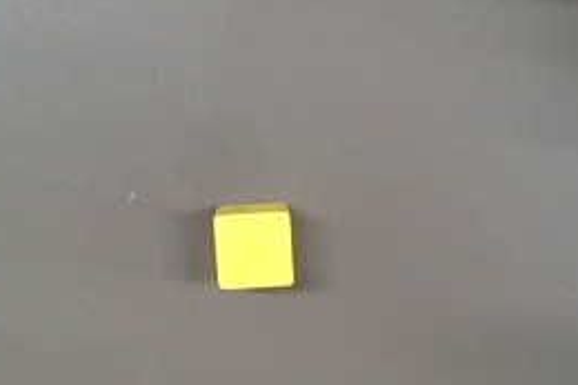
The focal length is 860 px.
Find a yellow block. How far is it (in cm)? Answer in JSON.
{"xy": [252, 230], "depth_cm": 56.0}
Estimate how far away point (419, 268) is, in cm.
60.9
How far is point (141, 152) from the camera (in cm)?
60.4
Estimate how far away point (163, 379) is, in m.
0.62
